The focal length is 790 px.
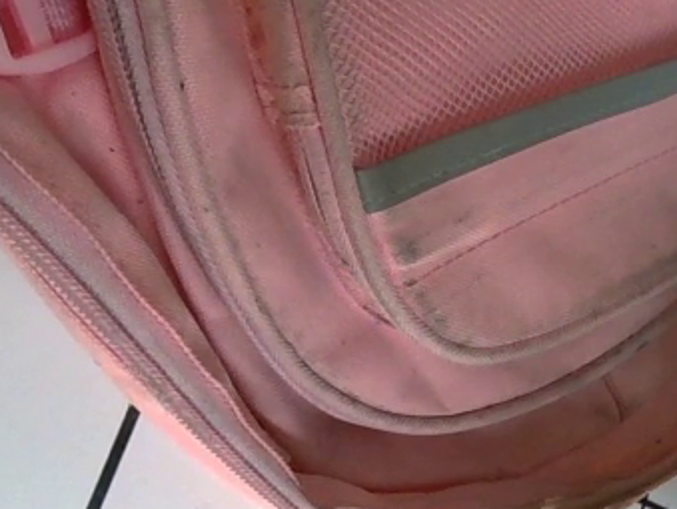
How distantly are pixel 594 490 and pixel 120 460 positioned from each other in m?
0.140

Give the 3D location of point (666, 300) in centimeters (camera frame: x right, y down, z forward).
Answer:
(10.4, 1.5, 24.5)

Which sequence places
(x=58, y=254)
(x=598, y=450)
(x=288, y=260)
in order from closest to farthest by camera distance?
(x=58, y=254) → (x=288, y=260) → (x=598, y=450)

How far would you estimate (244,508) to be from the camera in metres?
0.231

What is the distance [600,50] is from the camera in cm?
20.1

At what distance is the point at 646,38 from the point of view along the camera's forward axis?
0.212 metres

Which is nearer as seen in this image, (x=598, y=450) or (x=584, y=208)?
(x=584, y=208)

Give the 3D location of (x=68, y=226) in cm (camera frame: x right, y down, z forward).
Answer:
(-4.5, -0.4, 13.7)

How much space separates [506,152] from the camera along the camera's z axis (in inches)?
7.16

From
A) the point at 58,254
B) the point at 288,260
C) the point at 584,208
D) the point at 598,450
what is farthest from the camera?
the point at 598,450

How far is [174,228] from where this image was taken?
0.498 feet

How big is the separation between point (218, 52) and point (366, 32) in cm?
3.0

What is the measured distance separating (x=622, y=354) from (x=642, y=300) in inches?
0.76

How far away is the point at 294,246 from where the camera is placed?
163mm

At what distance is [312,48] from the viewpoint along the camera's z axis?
0.504 ft

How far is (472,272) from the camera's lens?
0.602 ft

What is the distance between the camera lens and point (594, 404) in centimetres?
24.0

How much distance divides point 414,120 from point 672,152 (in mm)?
98

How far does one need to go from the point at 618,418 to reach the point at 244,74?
167 millimetres

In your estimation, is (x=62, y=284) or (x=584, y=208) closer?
(x=62, y=284)

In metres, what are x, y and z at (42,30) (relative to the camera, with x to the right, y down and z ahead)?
(-0.049, -0.037, 0.139)

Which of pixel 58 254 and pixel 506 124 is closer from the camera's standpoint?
pixel 58 254

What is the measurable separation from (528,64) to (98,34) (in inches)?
3.79
